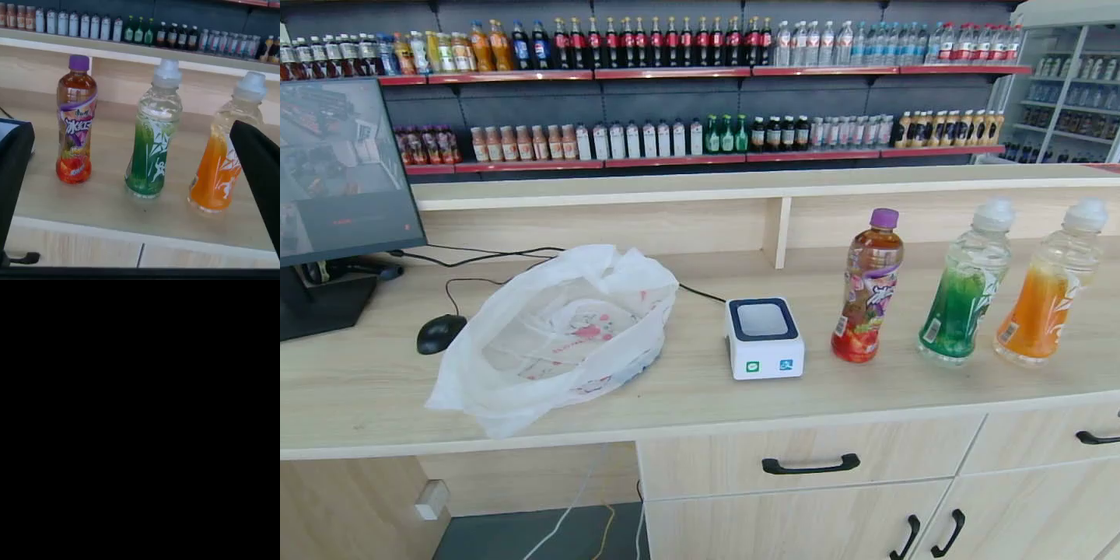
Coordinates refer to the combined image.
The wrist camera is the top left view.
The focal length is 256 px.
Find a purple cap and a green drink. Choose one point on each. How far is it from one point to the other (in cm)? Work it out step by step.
Purple cap: pixel (78, 63), depth ≈ 33.3 cm
Green drink: pixel (152, 131), depth ≈ 34.6 cm
Gap in the image plane ≈ 13.2 cm
Depth gap = 34.6 − 33.3 = 1.3 cm
Straight-line distance = √(gap in the image plane² + depth gap²) = √(13.2² + 1.3²) = 13.3 cm
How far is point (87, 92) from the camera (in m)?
0.349
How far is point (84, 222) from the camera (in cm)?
39.2
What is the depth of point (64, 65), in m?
0.754
